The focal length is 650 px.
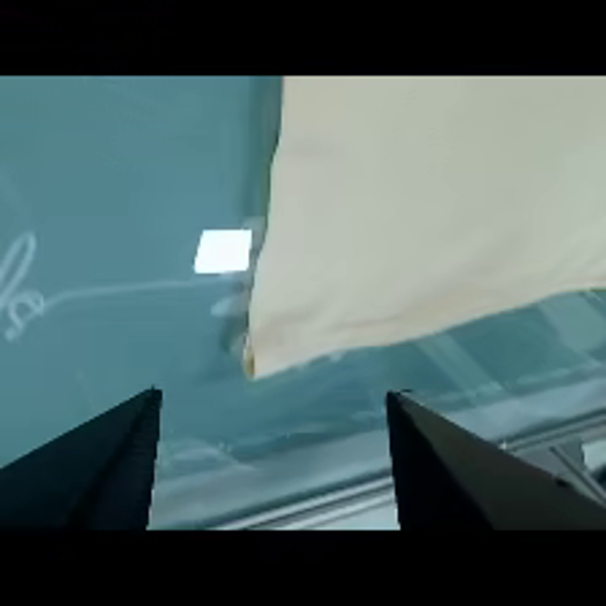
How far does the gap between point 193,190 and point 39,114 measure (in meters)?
0.06

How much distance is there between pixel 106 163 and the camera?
0.711 feet

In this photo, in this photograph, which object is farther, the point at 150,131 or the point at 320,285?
the point at 320,285

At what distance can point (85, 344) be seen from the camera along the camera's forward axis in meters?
0.25

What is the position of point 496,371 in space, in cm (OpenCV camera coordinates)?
(13.6, 3.7, 41.3)

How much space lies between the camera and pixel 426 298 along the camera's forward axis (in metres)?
0.33

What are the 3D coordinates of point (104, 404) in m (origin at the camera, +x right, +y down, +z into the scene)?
(-0.076, 0.039, 0.279)

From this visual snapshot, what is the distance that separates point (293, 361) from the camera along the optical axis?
317 mm

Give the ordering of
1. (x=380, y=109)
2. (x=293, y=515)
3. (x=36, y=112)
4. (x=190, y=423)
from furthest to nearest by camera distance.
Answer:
(x=293, y=515), (x=190, y=423), (x=380, y=109), (x=36, y=112)

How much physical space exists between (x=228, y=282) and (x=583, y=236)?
0.697 feet

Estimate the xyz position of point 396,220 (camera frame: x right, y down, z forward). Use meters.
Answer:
(0.050, -0.041, 0.288)

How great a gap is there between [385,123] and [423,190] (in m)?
0.04

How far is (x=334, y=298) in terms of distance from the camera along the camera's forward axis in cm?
30.2

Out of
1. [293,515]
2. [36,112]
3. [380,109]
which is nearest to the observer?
[36,112]

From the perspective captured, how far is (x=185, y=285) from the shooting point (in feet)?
0.85

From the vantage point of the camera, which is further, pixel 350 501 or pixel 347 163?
pixel 350 501

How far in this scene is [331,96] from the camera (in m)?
0.23

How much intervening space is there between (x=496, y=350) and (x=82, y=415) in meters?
0.25

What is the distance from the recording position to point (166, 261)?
0.816ft

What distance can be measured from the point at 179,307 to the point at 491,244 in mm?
164

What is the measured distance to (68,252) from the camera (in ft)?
0.75

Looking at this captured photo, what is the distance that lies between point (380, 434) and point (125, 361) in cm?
18.6

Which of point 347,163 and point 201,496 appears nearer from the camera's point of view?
point 347,163
